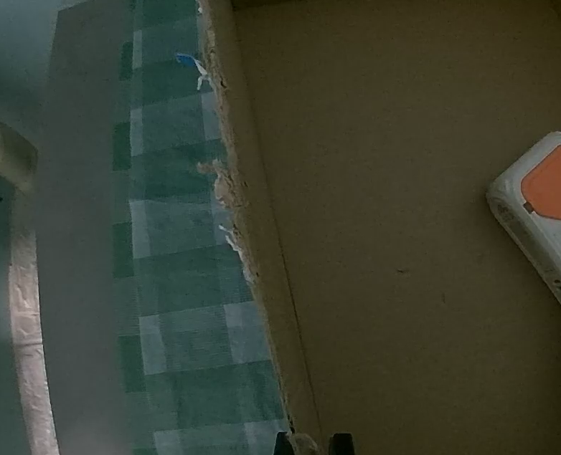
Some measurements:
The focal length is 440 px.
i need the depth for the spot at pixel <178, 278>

0.214 metres.

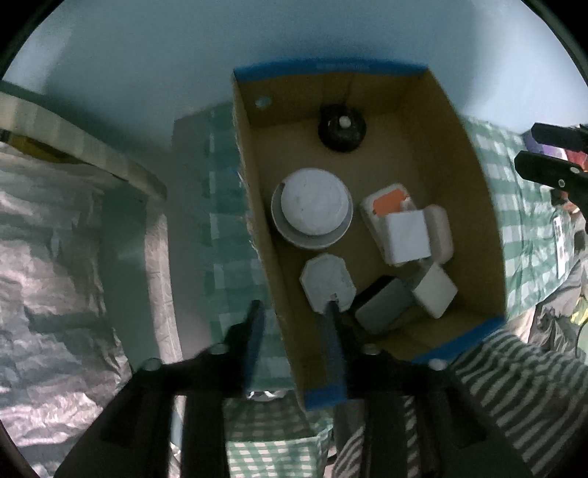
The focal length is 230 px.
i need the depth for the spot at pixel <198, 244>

0.256 metres.

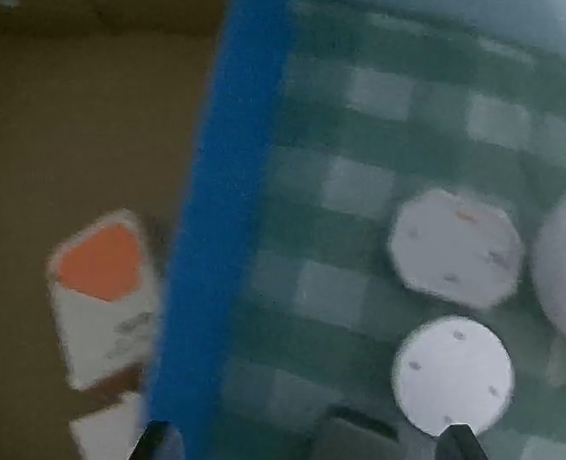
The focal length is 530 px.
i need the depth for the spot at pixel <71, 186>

0.311 metres.

